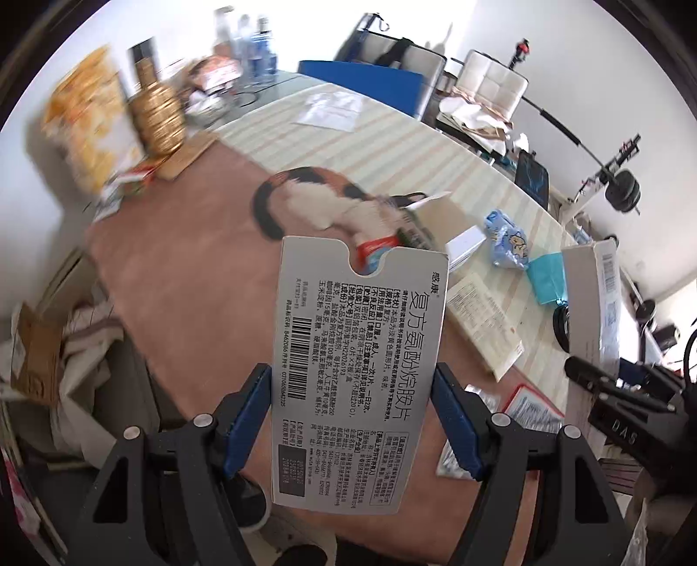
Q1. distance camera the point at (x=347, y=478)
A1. Around 113 millimeters.

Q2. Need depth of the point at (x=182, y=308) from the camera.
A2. Around 311 millimeters.

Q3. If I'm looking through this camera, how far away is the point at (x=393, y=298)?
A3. Around 112 millimeters.

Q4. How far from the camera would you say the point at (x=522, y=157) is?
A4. Around 1405 millimeters.

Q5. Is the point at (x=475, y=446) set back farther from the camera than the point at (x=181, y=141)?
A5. No.

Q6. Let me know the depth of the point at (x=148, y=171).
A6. Around 376 millimeters.

